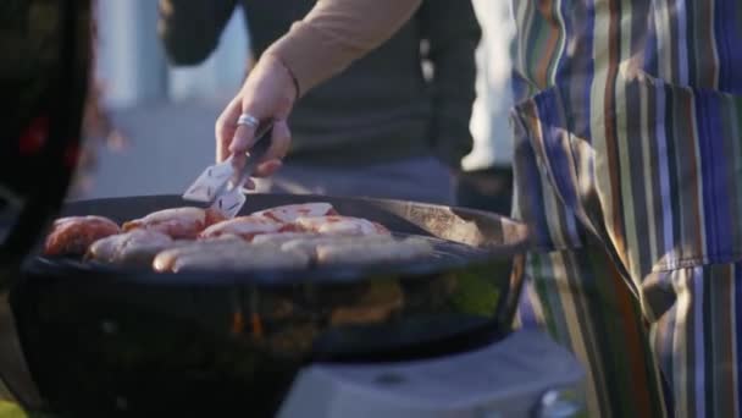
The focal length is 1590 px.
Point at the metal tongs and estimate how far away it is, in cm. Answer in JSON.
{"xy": [228, 177], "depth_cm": 196.1}
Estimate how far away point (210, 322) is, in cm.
153.0
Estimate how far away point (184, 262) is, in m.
1.65
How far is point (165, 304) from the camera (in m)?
1.53
